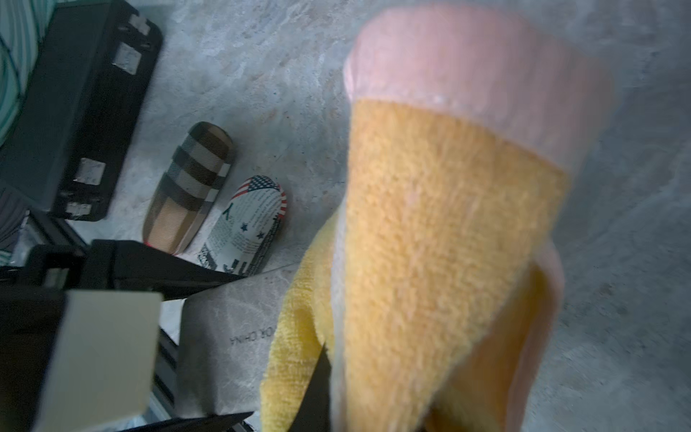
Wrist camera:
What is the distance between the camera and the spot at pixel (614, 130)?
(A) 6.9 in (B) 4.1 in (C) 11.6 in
(A)
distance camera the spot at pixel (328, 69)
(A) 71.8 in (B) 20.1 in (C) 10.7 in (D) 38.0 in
(C)
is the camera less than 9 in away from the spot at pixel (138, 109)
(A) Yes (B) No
(B)
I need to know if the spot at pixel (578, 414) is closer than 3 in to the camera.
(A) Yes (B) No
(B)
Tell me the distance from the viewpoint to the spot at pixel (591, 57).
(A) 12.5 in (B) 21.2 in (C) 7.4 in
(C)
